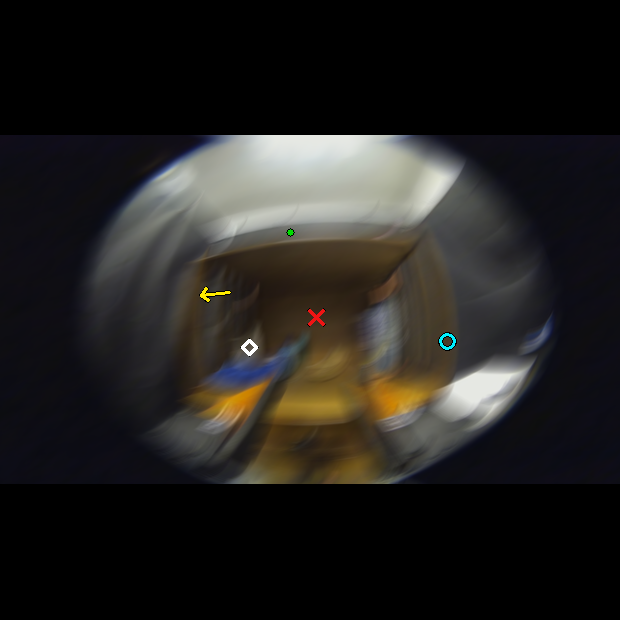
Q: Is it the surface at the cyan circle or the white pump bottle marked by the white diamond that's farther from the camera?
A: white pump bottle marked by the white diamond
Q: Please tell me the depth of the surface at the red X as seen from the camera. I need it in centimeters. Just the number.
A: 64.5
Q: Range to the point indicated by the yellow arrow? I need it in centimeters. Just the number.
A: 97.0
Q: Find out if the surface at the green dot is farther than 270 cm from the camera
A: No.
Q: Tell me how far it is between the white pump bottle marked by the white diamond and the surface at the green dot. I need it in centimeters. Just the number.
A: 112.4
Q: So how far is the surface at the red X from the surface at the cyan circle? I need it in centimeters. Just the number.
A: 49.5
